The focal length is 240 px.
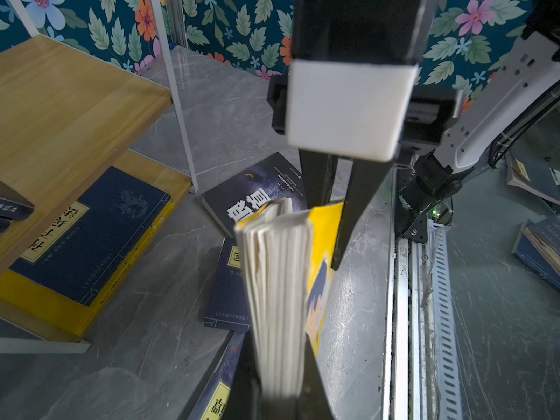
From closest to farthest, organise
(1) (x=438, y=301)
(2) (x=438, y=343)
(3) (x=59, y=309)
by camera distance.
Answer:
(3) (x=59, y=309)
(2) (x=438, y=343)
(1) (x=438, y=301)

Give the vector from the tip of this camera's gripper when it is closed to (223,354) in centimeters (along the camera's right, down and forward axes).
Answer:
(-8.4, 14.9, 25.2)

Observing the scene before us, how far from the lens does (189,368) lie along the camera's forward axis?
33.3 centimetres

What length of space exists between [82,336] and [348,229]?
0.374m

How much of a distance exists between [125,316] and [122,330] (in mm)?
18

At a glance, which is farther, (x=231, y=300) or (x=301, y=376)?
(x=231, y=300)

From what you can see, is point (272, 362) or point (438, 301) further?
point (438, 301)

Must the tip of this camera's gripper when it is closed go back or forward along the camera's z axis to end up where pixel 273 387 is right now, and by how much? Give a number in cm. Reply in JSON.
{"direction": "back", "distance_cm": 2.9}

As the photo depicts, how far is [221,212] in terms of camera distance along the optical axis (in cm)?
44.5

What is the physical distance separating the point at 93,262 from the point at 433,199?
1.964ft

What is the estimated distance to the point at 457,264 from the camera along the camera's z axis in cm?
49.6

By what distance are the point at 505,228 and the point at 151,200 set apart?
79.1cm

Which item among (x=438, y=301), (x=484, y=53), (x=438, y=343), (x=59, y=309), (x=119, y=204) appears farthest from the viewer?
(x=484, y=53)

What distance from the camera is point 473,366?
395 mm

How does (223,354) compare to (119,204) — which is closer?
(223,354)

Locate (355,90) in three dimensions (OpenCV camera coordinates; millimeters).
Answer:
(20, -29, 61)

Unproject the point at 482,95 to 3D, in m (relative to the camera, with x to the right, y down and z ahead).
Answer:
(0.295, -0.156, 0.341)

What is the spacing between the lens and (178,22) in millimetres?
733

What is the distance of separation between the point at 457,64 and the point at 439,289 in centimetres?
54.3

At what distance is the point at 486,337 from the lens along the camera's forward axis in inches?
16.72

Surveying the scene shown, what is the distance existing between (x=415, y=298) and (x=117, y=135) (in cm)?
52.5

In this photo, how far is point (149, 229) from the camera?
376 millimetres

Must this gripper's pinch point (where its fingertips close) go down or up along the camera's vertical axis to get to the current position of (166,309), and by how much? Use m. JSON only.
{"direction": "down", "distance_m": 0.094}

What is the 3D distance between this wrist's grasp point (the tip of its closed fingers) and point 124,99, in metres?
0.315

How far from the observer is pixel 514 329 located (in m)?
0.442

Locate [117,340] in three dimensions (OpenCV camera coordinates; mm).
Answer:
(-232, 174, 336)

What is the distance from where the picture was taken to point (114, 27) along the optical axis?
1.860ft
